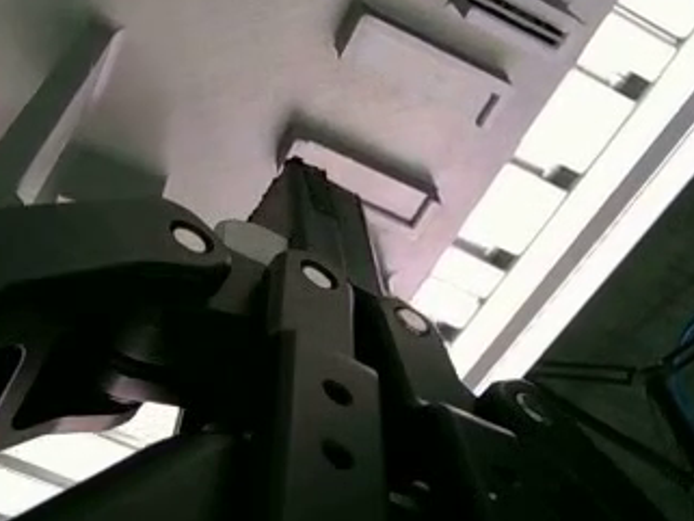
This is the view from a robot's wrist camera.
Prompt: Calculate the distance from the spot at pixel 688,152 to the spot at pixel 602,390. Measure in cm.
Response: The distance of the spot at pixel 688,152 from the spot at pixel 602,390 is about 109.2 cm.

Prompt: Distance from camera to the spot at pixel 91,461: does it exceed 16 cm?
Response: Yes.

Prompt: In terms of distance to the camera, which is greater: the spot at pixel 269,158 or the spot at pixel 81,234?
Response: Between the spot at pixel 81,234 and the spot at pixel 269,158, the one that lies farther from the camera is the spot at pixel 269,158.

